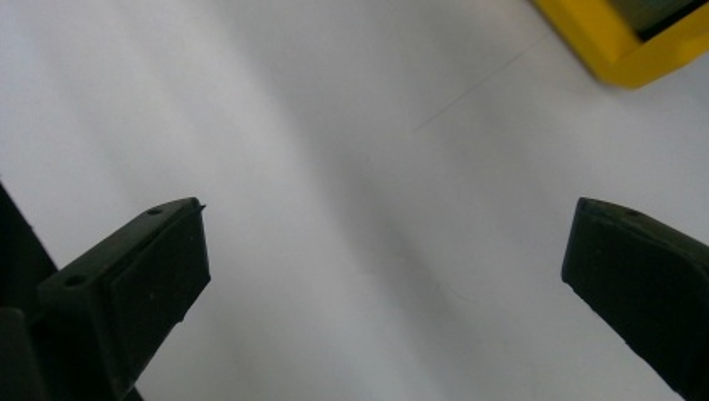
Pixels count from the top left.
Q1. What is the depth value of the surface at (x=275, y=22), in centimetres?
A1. roughly 20.7 cm

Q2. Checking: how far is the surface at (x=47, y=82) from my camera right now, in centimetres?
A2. roughly 21.2 cm

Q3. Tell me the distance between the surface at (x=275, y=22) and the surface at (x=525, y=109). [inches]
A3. roughly 5.9 in

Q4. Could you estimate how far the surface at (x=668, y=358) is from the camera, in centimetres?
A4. roughly 6.5 cm

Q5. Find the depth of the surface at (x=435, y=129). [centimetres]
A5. roughly 20.1 cm

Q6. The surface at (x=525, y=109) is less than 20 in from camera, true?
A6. yes

